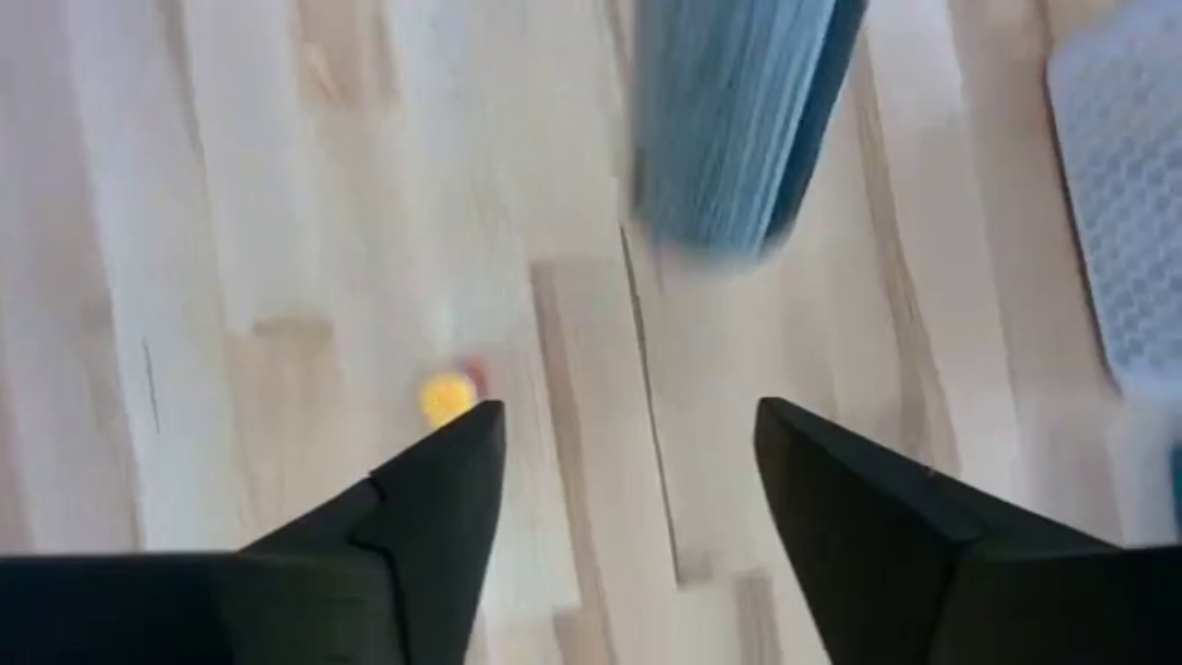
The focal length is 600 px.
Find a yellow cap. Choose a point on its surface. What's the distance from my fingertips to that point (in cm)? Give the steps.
Where the fingertips would meet: at (646, 431), depth ≈ 10.9 cm
Yellow cap: at (449, 390), depth ≈ 20.3 cm
Ahead = object depth - fingertip depth = 20.3 - 10.9 = 9.4 cm
Right of the fingertips ≈ -5.7 cm
Down from the fingertips ≈ 0.2 cm
Total distance = √(ahead² + right² + down²) = √(9.4² + (-5.7)² + 0.2²) = 11.0 cm
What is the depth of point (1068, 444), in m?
0.29
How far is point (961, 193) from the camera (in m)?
0.29
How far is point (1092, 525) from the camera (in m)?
0.29
